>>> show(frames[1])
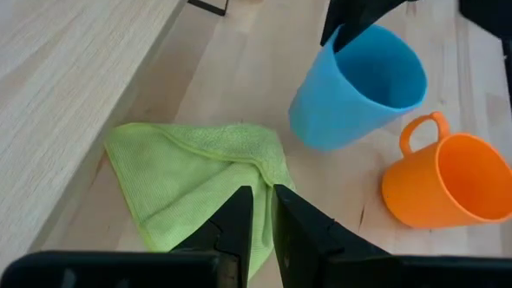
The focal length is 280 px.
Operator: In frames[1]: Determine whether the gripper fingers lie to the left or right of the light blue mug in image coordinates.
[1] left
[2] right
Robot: [1]
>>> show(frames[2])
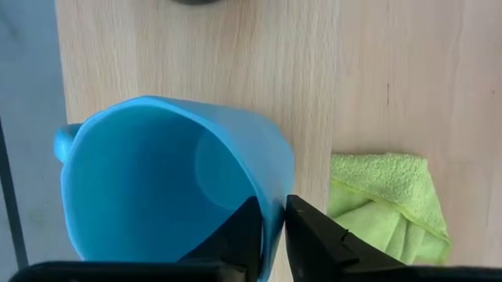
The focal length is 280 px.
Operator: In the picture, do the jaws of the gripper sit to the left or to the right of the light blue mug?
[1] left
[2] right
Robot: [2]
